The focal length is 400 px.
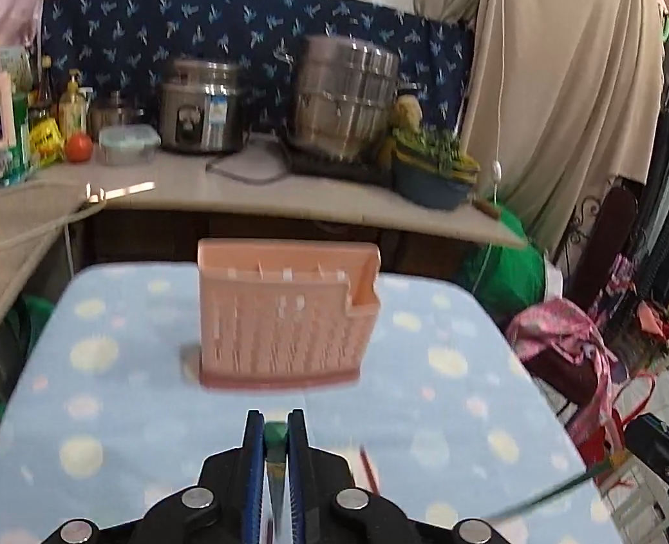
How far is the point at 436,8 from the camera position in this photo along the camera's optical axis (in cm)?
117.5

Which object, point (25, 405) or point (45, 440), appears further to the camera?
point (25, 405)

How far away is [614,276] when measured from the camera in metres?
1.269

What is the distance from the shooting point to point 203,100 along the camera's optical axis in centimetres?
89.1

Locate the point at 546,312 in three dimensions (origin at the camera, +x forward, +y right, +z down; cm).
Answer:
(114.2, 68.6, 10.8)

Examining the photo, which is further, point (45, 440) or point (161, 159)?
point (161, 159)

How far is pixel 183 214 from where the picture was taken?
0.845 metres

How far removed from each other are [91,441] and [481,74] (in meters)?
1.407

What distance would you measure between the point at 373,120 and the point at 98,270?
0.744m

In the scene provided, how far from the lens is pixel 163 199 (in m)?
0.712

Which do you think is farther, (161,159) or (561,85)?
(561,85)

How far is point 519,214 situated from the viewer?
4.937ft

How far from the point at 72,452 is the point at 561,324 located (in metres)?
1.300

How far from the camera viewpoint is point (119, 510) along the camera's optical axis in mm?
250

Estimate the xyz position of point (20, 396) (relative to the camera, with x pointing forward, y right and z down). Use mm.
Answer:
(310, -332, 126)

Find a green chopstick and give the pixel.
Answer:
[275,435]

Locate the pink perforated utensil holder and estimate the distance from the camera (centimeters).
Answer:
(284, 319), 37.1 centimeters

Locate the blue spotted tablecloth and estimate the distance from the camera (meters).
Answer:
(120, 416), 0.334 meters

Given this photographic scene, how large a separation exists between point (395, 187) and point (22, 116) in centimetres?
93.2

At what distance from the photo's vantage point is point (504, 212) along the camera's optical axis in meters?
1.365
